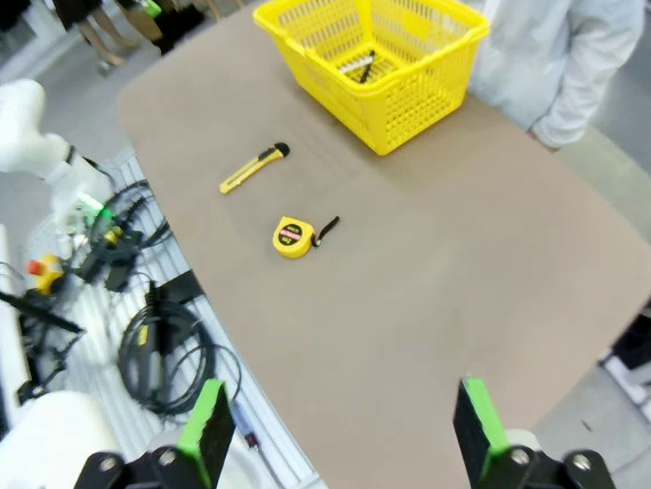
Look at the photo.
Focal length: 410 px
From where the picture was taken, the surface at [41, 229] is about 1.05 meters away.
The camera is separated from the surface at [604, 159] by 1.58 meters.
The actual distance between the surface at [49, 122] and the surface at [144, 353] is close to 3.13 meters.
The estimated depth of the surface at [51, 95] from the camera is 3.08 meters.
The distance from the camera to the surface at [49, 98] is 3.06 meters.
Checking the surface at [49, 122] against the surface at [144, 353], the one with less depth is the surface at [144, 353].
From the viewpoint of this photo, the surface at [246, 37] is 0.97 meters away.
